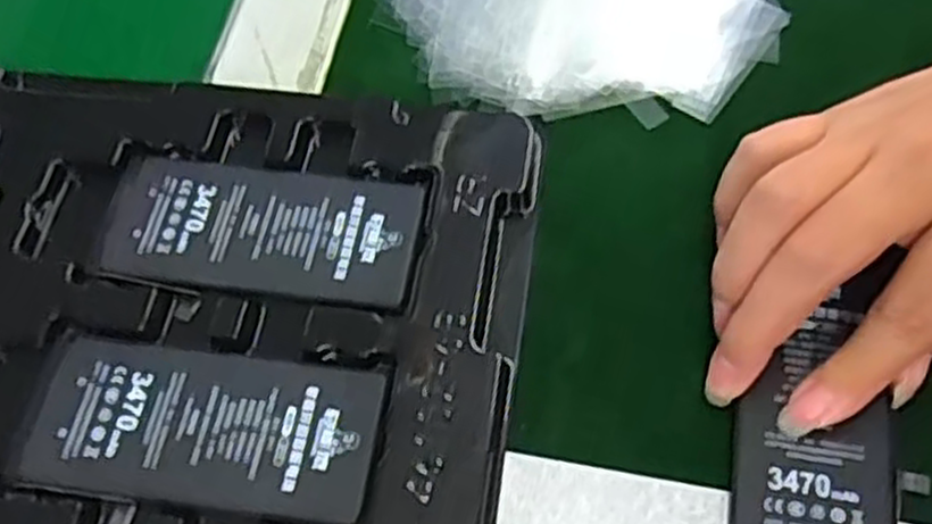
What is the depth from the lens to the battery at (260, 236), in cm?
27.8
